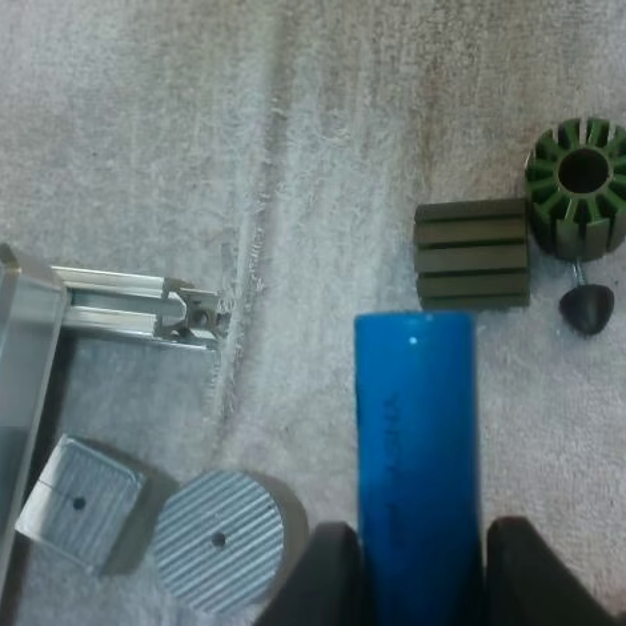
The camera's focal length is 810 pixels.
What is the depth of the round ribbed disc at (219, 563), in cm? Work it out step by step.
Physical size ≈ 4.8 cm
Endpoints: (219, 472), (219, 613)
Size in the image = 613 - 472 = 141 px
Depth = focal length * physical size / size in the image = 810 * 4.8 / 141 = 27.6 cm
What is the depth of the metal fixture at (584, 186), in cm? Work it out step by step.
Physical size ≈ 5.0 cm
Endpoints: (584, 123), (584, 260)
Size in the image = 260 - 123 = 137 px
Depth = focal length * physical size / size in the image = 810 * 5.0 / 137 = 29.6 cm
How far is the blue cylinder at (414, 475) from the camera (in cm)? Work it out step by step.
Physical size ≈ 1.4 cm
Endpoints: (360, 477), (479, 474)
Size in the image = sqrt((479 - 360)^2 + (477 - 474)^2) = 119 px
Depth = focal length * physical size / size in the image = 810 * 1.4 / 119 = 9.5 cm
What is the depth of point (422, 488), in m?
0.095
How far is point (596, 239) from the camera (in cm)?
28.9
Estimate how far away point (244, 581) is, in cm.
28.4
